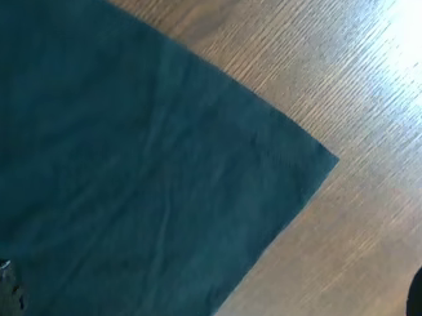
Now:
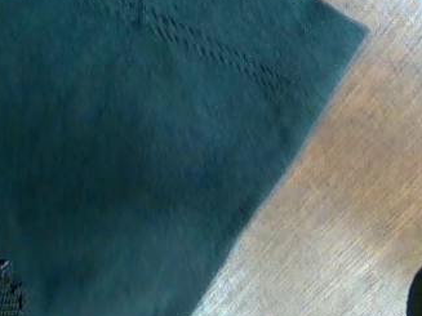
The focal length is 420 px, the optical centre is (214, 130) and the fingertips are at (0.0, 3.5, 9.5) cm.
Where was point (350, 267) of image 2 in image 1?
[317, 287]
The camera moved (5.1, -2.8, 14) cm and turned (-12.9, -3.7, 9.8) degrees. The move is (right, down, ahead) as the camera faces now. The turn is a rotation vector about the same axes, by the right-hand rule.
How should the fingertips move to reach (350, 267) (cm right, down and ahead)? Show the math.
Match in image 1: (317, 287)
Lens distortion: small
With the camera's turn undone = (317, 287) rotated by (12.9, 3.7, -9.8) degrees = (357, 167)
Parallax in y = 167 - 267 = -100 px
Pixels from centre = 167 - 130 = 37 px
Depth = (focal length × move down - pixels from centre × move ahead) / parallax = (420 × (-2.8) - 37 × 14) / (-100) = (-1176 - 518) / (-100) = -1694 / (-100) = 16.9 cm
Right of the camera = (x - centre x) × depth / focal length = (350 - 214) × 16.9 / 420 = 5.5 cm
Down from the camera = (y - centre y) × depth / focal length = (267 - 130) × 16.9 / 420 = 5.5 cm
From the fingertips = (right, down, depth) - fingertips = (5.5, 5.5, 16.9) - (0.0, 3.5, 9.5) = (5.5, 2.0, 7.4) cm
Is that point where the fingertips would close? no
